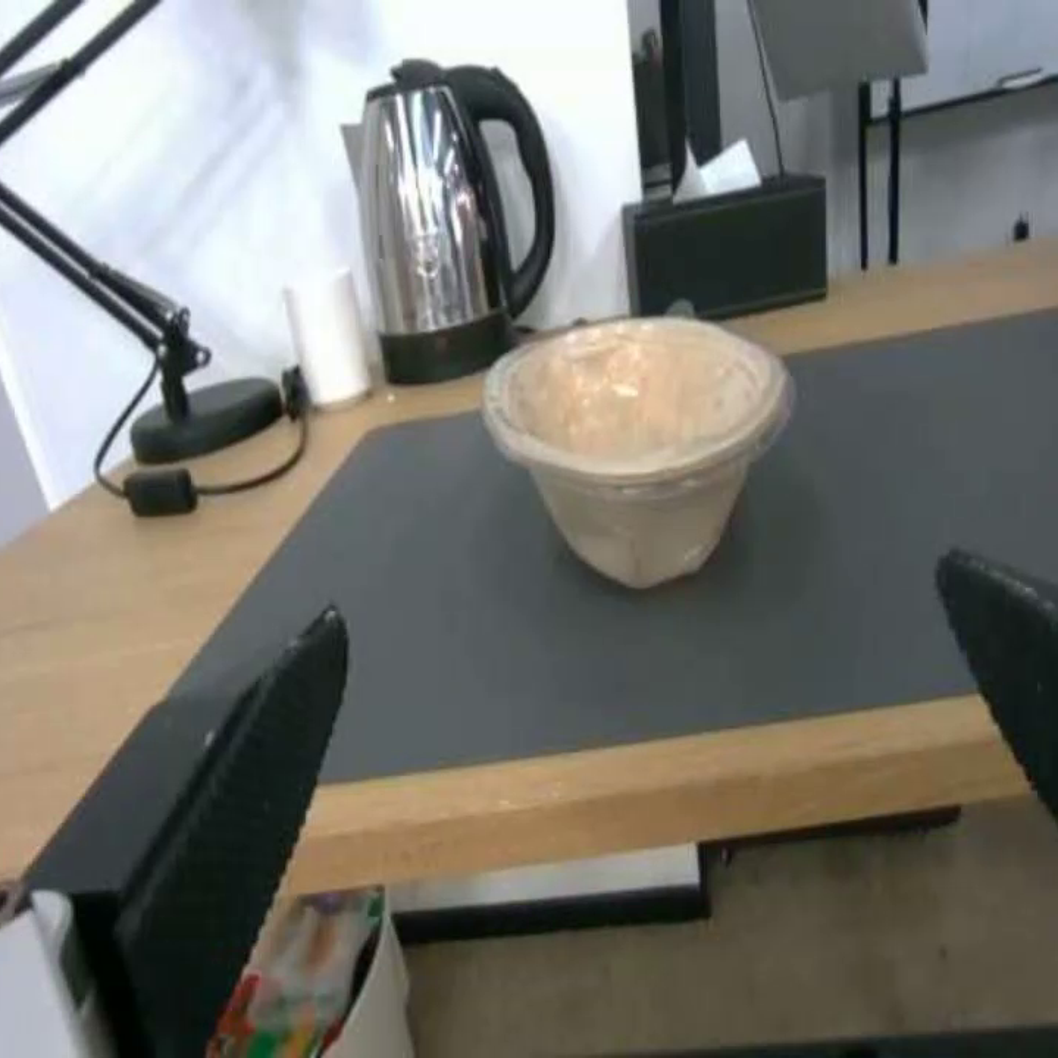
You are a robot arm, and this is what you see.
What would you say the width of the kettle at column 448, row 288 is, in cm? 20.0 cm
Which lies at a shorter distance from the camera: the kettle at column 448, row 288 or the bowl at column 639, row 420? The bowl
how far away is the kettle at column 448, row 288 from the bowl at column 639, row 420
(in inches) 14.5 in
